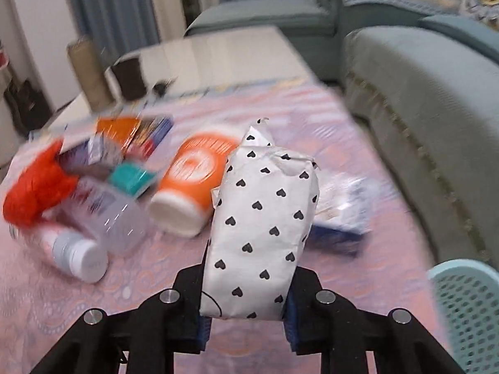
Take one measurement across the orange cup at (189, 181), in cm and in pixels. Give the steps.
Actual size ≈ 11.3 cm
Opposite edges: (171, 233), (209, 130)
Apparent size = √((209 − 171)² + (233 − 130)²) = 110 px
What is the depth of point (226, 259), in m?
0.08
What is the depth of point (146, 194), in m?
0.28
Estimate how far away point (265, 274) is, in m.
0.08
